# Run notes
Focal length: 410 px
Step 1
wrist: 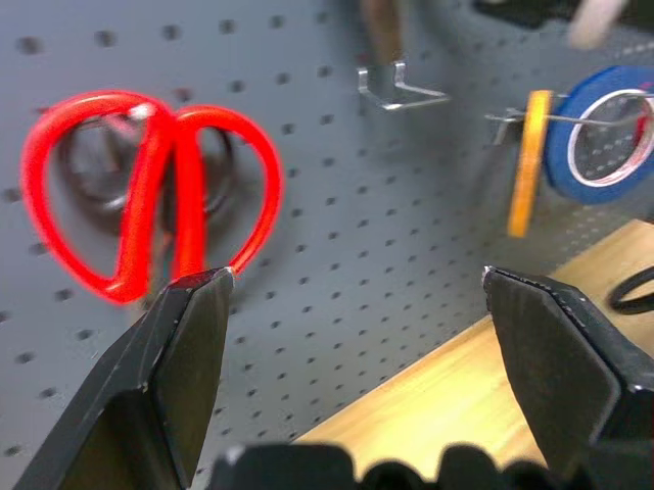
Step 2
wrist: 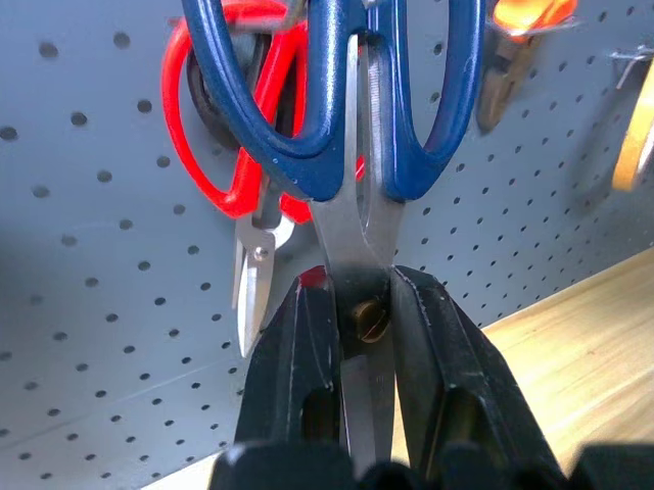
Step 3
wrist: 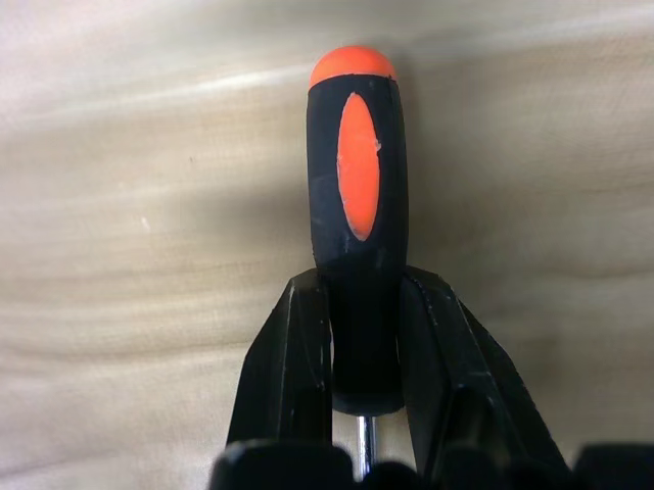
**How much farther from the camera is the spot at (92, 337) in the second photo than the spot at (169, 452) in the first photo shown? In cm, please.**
14.9 centimeters

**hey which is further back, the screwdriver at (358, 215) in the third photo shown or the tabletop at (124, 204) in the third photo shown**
The tabletop

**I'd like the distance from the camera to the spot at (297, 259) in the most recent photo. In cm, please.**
11.7 centimeters

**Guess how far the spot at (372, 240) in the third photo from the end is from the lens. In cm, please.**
27.9 centimeters

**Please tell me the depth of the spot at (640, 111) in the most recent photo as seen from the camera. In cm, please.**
10.5 centimeters

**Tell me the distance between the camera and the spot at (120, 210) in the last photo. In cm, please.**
12.2 centimeters

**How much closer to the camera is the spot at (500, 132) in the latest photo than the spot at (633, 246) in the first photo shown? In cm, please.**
40.6 centimeters

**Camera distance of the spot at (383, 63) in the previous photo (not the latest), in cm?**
9.1 centimeters

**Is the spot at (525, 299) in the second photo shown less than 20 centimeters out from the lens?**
No

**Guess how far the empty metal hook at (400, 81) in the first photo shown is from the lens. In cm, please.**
22.9 centimeters

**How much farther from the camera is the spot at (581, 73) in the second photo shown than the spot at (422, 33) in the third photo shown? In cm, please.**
14.8 centimeters

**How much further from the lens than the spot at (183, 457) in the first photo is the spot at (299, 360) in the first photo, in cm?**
22.2 centimeters

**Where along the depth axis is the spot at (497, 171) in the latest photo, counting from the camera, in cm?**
10.8 centimeters

